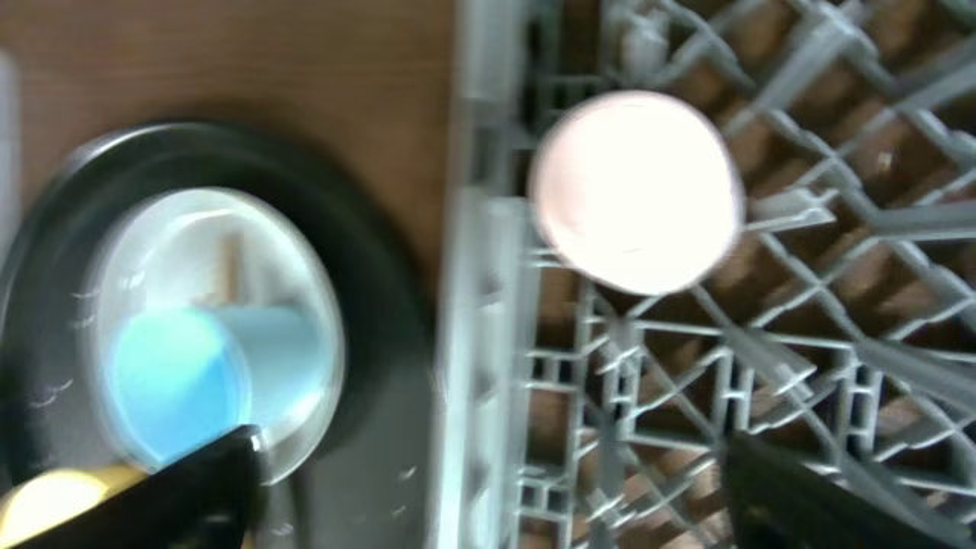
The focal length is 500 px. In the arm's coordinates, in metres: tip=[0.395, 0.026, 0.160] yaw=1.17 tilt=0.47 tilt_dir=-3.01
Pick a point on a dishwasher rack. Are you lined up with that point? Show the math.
Dishwasher rack: at (760, 353)
Going straight down, the gripper lands at: (565, 331)
Error right in the image ~ 0.075 m
Error up in the image ~ 0.005 m (measured in the arm's xy plane; from this camera angle, the point appears below the landing spot)
Image right, in the arm's axes = (cos(yaw), sin(yaw)) = (cos(1.17), sin(1.17)) = (0.390, 0.921)
Image up, in the arm's axes = (-sin(yaw), cos(yaw)) = (-0.921, 0.390)
Move = error right * image right + error up * image up = 0.075 * (0.390, 0.921) + 0.005 * (-0.921, 0.390) = (0.025, 0.071) m
Goal = tip + move = (0.395, 0.026) + (0.025, 0.071) = (0.420, 0.097) m
Distance to move = sqrt(0.025**2 + 0.071**2) = 0.075 m
Lined up (within 0.02 m)? 0.075 >= 0.02, so no
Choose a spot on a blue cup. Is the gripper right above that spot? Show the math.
Blue cup: at (211, 368)
Going straight down, the gripper lands at: (565, 331)
Error right in the image ~ -0.154 m
Error up in the image ~ -0.013 m
Image right, in the arm's axes = (cos(yaw), sin(yaw)) = (cos(1.17), sin(1.17)) = (0.390, 0.921)
Image up, in the arm's axes = (-sin(yaw), cos(yaw)) = (-0.921, 0.390)
Move = error right * image right + error up * image up = -0.154 * (0.390, 0.921) + (-0.013) * (-0.921, 0.390) = (-0.048, -0.147) m
Goal = tip + move = (0.395, 0.026) + (-0.048, -0.147) = (0.347, -0.121) m
Distance to move = sqrt((-0.048)**2 + (-0.147)**2) = 0.155 m
Lined up (within 0.02 m)? 0.155 >= 0.02, so no
